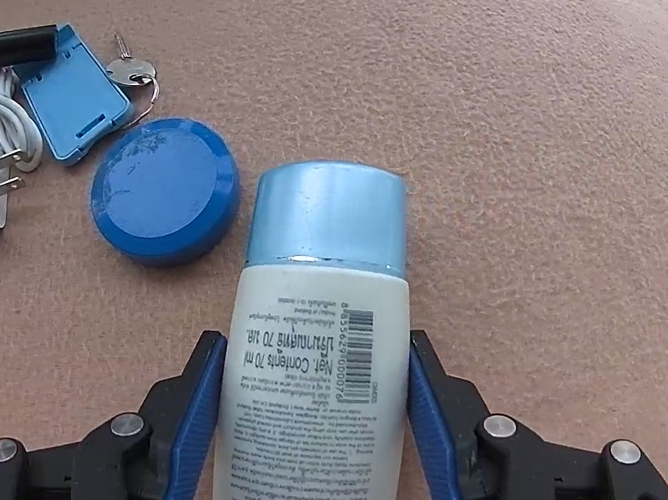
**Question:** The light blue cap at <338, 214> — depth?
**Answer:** ~102 mm

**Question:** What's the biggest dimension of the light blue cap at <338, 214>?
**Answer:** ~39 mm

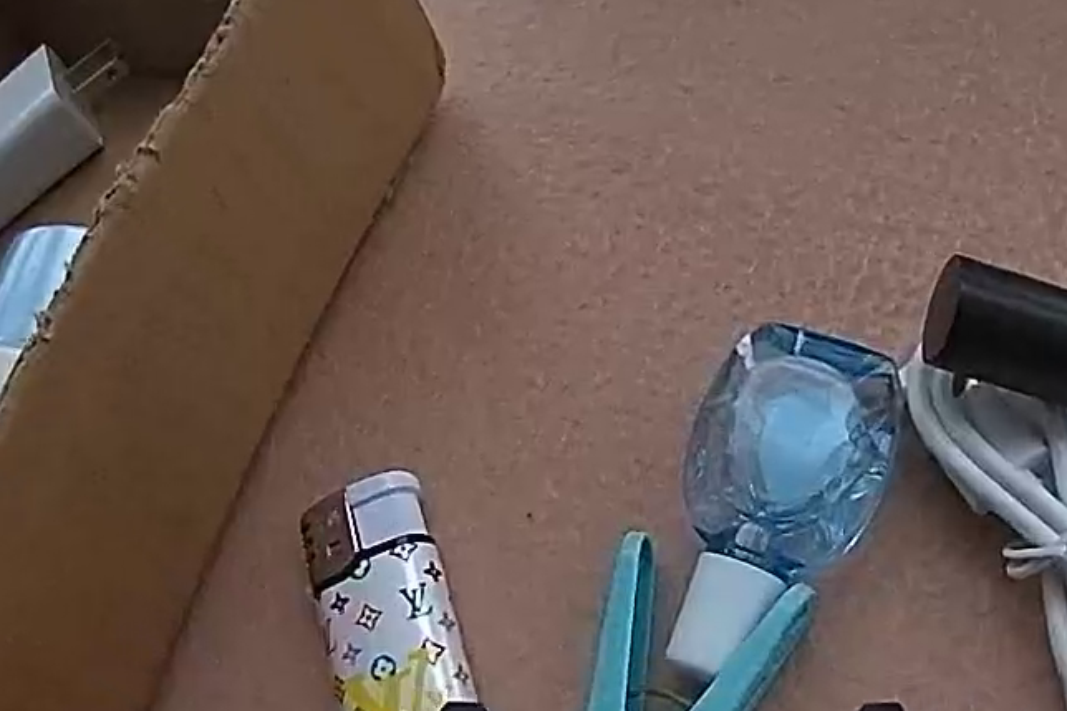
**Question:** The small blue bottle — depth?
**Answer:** ~150 mm

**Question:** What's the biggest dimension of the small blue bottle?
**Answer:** ~48 mm

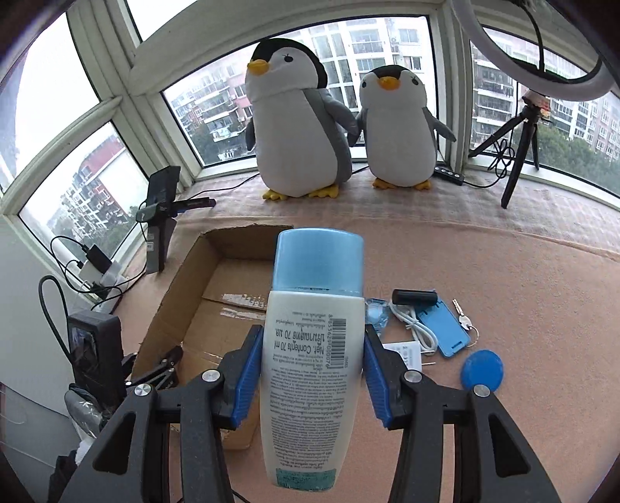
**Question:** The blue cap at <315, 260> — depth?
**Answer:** ~100 mm

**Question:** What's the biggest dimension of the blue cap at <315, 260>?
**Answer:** ~40 mm

